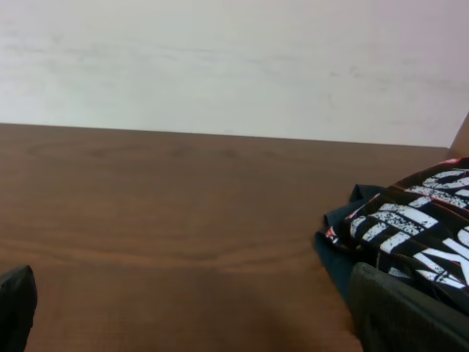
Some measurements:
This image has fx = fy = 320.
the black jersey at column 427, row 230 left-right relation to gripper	right
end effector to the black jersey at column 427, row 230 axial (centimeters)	13.5
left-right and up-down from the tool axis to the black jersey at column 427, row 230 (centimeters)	18.5 right / 7.1 down
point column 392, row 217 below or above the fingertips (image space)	above
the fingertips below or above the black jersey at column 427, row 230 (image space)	below
